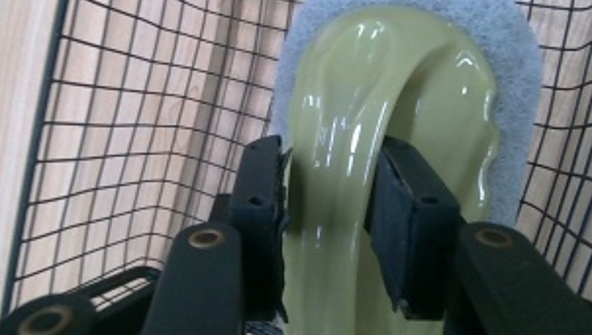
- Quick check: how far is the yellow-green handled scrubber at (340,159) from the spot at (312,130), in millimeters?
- 9 mm
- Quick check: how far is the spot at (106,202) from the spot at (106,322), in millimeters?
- 169 mm
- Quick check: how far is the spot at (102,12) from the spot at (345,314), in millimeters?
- 196 mm
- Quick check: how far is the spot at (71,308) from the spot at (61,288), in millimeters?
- 205 mm
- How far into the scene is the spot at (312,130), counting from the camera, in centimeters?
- 9.2 cm
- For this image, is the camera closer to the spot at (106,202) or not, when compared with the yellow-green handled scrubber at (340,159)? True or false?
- false
